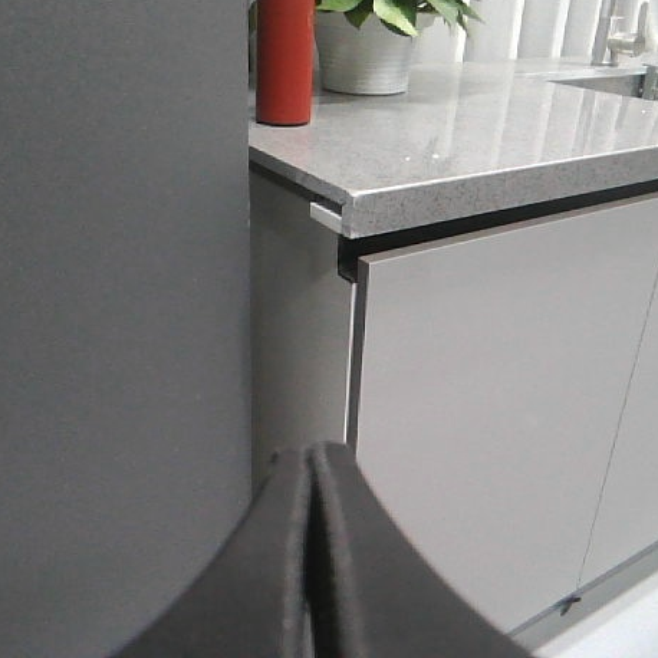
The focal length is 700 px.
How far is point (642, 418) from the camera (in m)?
1.069
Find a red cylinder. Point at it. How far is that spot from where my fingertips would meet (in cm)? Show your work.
Where the fingertips would meet: at (316, 489), depth ~ 11.7 cm
Red cylinder: at (286, 40), depth ~ 79.8 cm
Forward = object depth - fingertip depth = 79.8 - 11.7 = 68.1 cm
Right of the fingertips ~ -3.0 cm
Down from the fingertips ~ -32.3 cm
Total distance = sqrt(forward**2 + right**2 + down**2) = sqrt(68.1**2 + (-3.0)**2 + (-32.3)**2) = 75.4 cm
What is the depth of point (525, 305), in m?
0.805
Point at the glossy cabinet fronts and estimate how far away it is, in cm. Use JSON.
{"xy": [494, 401], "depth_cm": 84.9}
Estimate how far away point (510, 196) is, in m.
0.711
